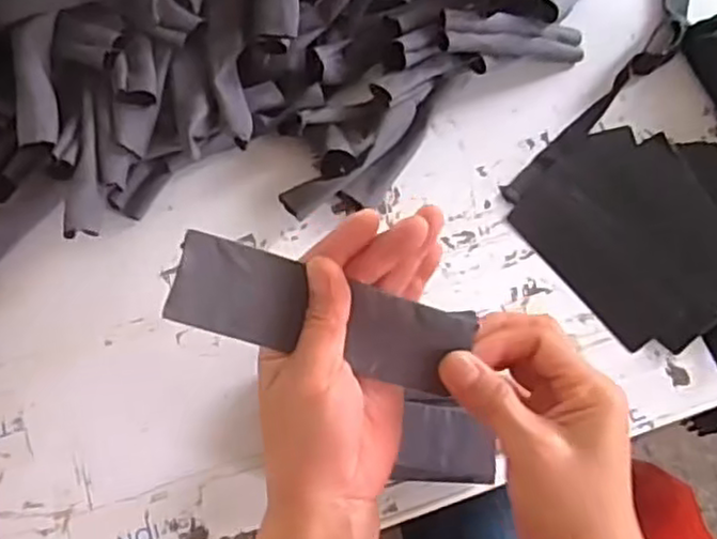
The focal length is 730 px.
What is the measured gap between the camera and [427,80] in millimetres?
627

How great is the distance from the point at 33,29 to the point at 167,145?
135 mm

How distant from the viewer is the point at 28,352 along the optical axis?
1.846ft

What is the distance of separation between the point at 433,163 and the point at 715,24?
0.976 ft

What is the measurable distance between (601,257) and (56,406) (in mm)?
445

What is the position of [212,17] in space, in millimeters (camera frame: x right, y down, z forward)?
(-122, -205, 608)

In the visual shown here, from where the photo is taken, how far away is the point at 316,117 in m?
0.613

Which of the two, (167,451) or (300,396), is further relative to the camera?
(167,451)

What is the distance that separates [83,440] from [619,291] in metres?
0.433

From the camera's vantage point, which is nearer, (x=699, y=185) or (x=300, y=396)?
(x=300, y=396)

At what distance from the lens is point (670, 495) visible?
1048 millimetres

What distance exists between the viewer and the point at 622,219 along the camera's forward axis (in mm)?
595

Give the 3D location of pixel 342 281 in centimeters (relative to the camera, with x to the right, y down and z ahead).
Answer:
(-0.9, 0.6, 34.5)

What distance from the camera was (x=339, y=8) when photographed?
0.649 metres

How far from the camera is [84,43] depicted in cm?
57.5

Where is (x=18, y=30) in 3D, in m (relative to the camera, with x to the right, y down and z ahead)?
(-0.270, -0.188, 0.578)

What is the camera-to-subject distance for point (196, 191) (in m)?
0.633

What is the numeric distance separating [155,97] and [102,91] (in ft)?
0.149

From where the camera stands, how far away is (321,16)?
0.651 metres

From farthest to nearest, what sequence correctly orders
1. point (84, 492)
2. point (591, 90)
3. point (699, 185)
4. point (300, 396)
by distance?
point (591, 90) > point (699, 185) > point (84, 492) > point (300, 396)

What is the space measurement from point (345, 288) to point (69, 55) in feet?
1.257

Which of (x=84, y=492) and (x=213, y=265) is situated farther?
(x=84, y=492)

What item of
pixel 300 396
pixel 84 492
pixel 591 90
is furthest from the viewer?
pixel 591 90
